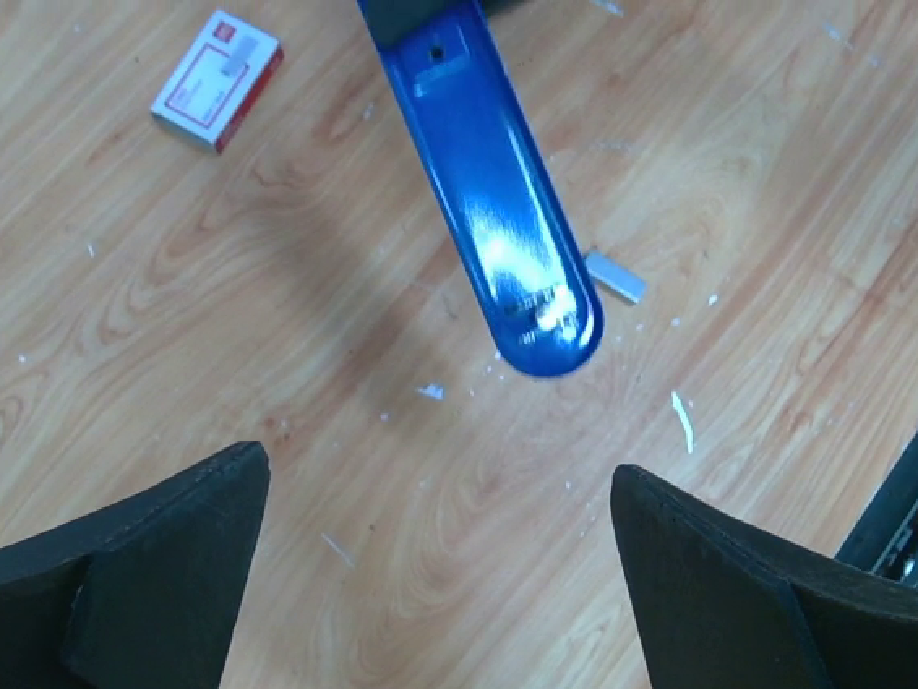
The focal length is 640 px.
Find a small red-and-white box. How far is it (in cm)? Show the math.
Pixel: (234, 57)
Edge pixels: (183, 58), (253, 103)
Size in the image = sqrt((253 - 183)^2 + (103 - 58)^2) = 83 px
True size ≈ 4.3 cm
Depth = focal length * true size / size in the image = 640 * 4.3 / 83 = 33.2 cm
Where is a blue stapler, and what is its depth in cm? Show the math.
Pixel: (437, 47)
Edge pixels: (436, 197), (538, 156)
Size in the image = sqrt((538 - 436)^2 + (197 - 156)^2) = 110 px
True size ≈ 3.5 cm
Depth = focal length * true size / size in the image = 640 * 3.5 / 110 = 20.4 cm
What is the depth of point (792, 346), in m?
0.354
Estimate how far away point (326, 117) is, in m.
0.347
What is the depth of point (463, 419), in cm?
33.3
